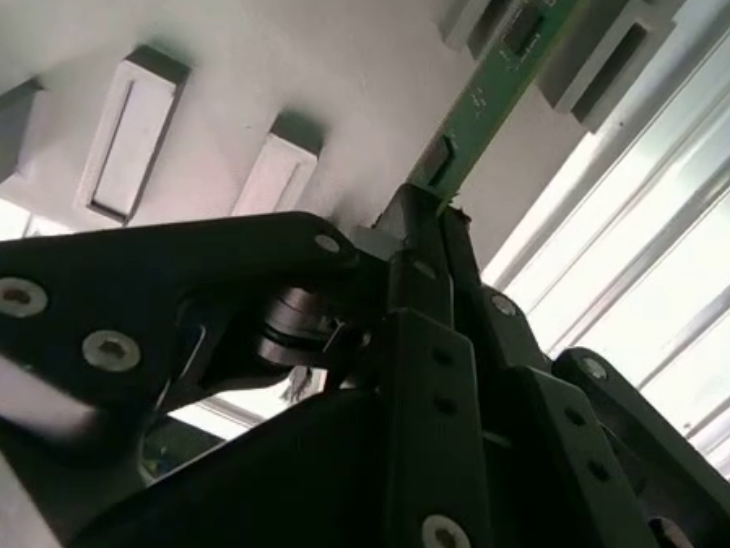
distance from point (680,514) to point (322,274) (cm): 6.7
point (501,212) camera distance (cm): 22.4
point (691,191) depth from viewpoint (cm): 22.4
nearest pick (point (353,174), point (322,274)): point (322,274)
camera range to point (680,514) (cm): 9.8
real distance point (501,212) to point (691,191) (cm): 6.8
